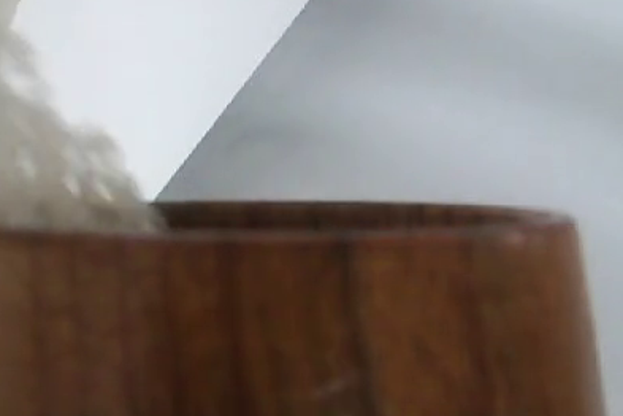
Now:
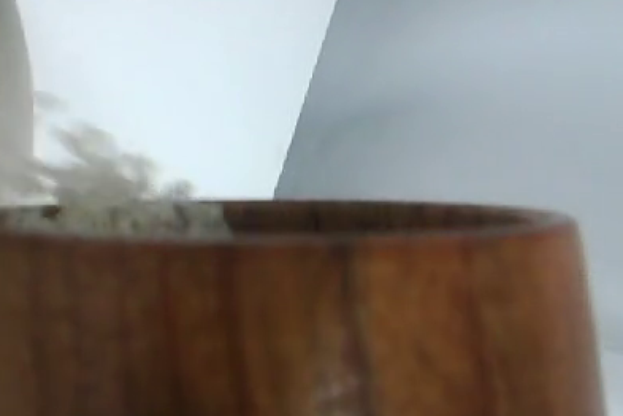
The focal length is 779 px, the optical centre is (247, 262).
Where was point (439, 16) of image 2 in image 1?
[376, 73]
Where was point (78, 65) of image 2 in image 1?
out of view
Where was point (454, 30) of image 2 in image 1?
[384, 91]
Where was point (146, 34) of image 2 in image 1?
out of view
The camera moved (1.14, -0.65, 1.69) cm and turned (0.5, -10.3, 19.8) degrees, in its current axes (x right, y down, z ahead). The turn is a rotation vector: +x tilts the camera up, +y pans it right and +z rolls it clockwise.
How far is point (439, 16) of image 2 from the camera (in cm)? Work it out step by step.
Match in image 1: (376, 73)
Lens distortion: small
With the camera's turn undone = (376, 73) rotated by (-0.5, 10.3, -19.8) degrees = (448, 15)
Disparity in x = 448 − 439 = 9 px, too small to triangulate
Depth ≈ 54.6 cm
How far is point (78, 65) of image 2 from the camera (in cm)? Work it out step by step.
Match in image 1: out of view, so can't triangulate
Depth ≈ 26.9 cm
